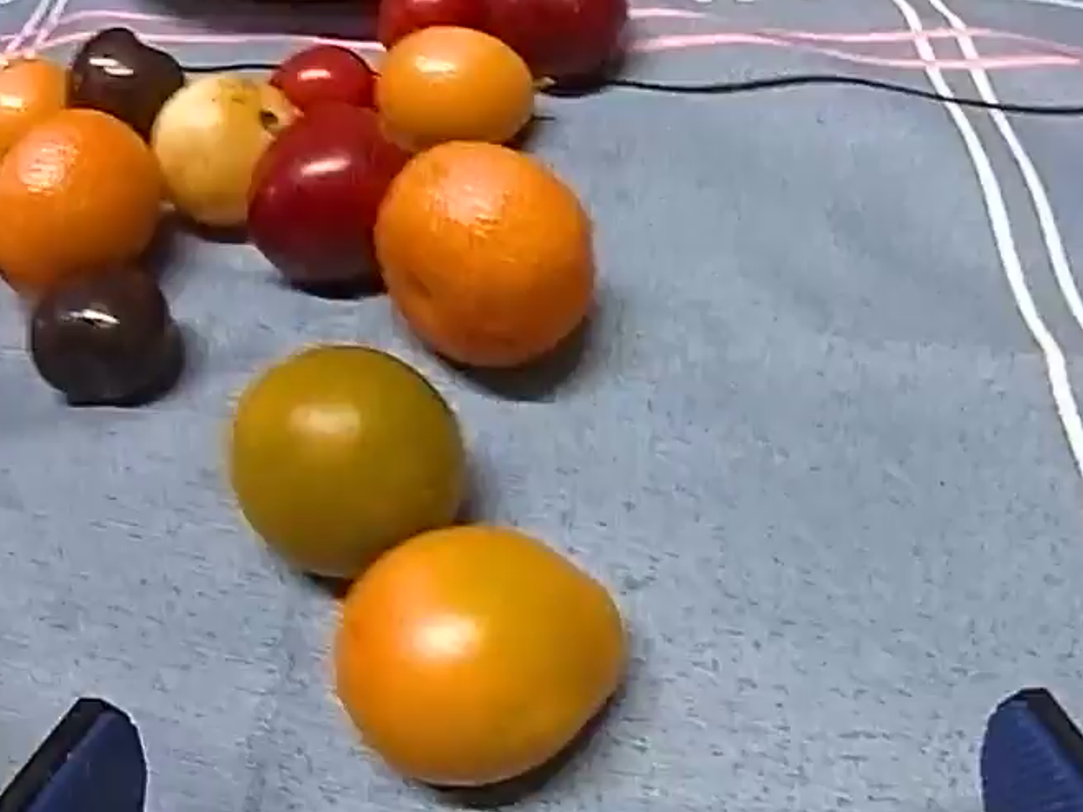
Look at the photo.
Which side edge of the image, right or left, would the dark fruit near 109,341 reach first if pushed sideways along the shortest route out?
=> left
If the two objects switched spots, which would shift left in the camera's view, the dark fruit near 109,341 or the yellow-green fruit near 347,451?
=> the yellow-green fruit
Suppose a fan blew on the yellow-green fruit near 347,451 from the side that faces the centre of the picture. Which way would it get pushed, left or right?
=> left
